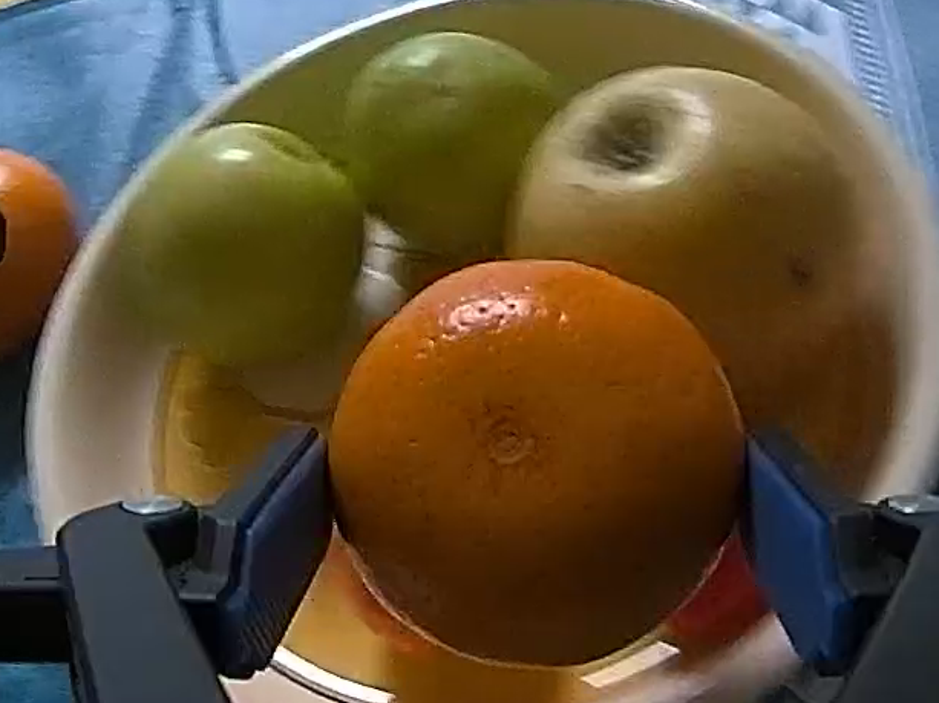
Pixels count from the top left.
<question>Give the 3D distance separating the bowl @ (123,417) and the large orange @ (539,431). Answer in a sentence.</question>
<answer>Going straight from the bowl @ (123,417) to the large orange @ (539,431) covers 0.170m.</answer>
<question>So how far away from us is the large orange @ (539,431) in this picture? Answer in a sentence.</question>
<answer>The distance from the camera to the large orange @ (539,431) comes out to 0.121m.</answer>
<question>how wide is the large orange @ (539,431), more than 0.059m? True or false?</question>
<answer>False.</answer>
